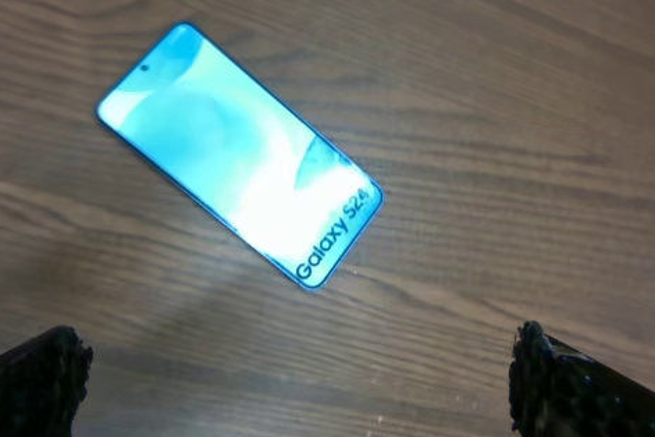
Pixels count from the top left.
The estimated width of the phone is 7.4 centimeters.
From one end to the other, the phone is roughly 15.6 centimeters.
